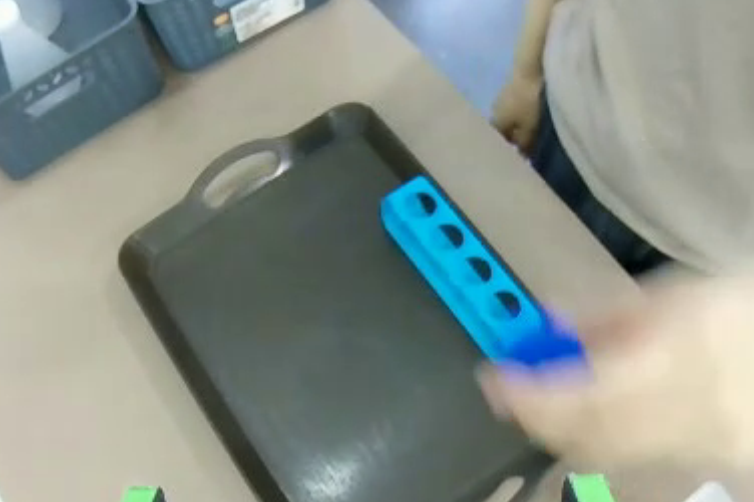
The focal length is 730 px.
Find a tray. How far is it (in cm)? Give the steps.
Position in the image: (327, 368)
Opposite edges: (215, 426), (434, 295)
Size in pixels = sqrt((434 - 215)**2 + (426 - 295)**2) = 255 px
True size ~ 22.2 cm
Depth = focal length * true size / size in pixels = 730 * 22.2 / 255 = 63.6 cm
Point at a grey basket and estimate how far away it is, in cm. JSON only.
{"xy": [207, 17], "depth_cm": 70.7}
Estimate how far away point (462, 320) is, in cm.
62.2
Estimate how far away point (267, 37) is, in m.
0.780
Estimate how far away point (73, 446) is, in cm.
62.4
